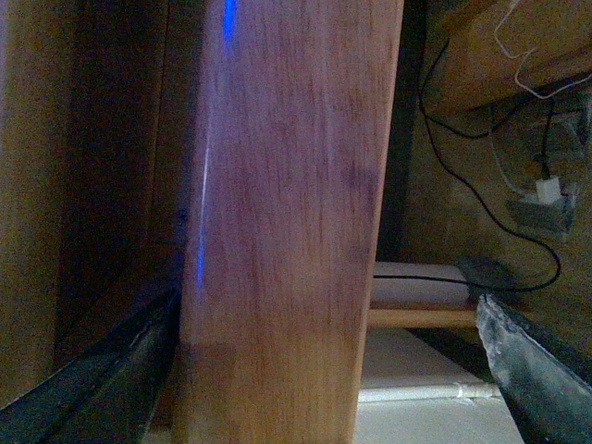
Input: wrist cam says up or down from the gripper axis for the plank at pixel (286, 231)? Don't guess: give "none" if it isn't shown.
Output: Up
